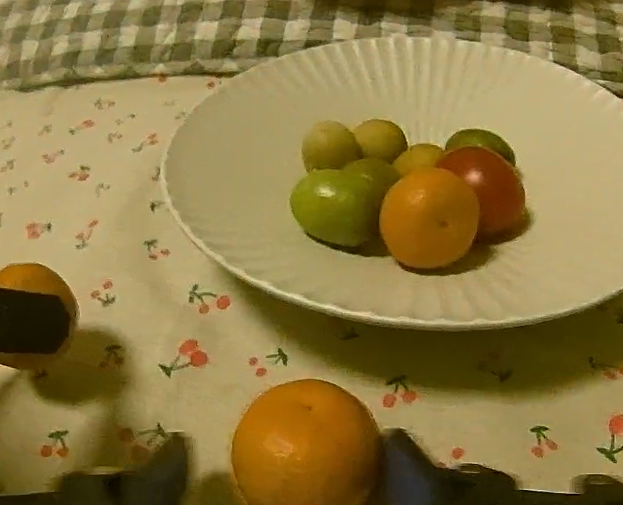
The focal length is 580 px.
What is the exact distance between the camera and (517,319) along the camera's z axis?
0.153 m

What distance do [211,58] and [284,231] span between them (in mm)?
200

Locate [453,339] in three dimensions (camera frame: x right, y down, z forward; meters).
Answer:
(0.049, 0.030, 0.197)

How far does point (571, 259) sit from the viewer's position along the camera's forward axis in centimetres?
19.3

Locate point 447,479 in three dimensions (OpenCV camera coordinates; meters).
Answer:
(0.024, 0.039, 0.095)

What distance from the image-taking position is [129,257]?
0.805 feet

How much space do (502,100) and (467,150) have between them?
0.253 feet

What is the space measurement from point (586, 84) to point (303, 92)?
0.144 metres

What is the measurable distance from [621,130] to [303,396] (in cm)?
20.0

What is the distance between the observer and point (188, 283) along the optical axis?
0.233 m

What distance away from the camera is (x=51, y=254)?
0.844 feet

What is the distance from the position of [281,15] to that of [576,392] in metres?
0.296

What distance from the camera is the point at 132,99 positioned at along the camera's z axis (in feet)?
1.221

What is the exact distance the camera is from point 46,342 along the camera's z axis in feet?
0.483

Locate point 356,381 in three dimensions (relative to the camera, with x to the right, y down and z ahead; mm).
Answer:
(15, 42, 188)

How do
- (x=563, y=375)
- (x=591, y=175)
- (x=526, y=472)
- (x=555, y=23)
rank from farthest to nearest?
(x=555, y=23) → (x=591, y=175) → (x=563, y=375) → (x=526, y=472)

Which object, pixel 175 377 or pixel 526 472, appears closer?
pixel 526 472

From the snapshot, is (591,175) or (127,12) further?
(127,12)

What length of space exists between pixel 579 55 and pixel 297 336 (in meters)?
0.253

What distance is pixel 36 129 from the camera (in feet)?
1.196

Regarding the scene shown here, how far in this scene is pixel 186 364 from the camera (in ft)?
0.663

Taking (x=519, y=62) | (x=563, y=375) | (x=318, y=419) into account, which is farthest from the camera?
(x=519, y=62)

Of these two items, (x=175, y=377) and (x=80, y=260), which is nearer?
(x=175, y=377)
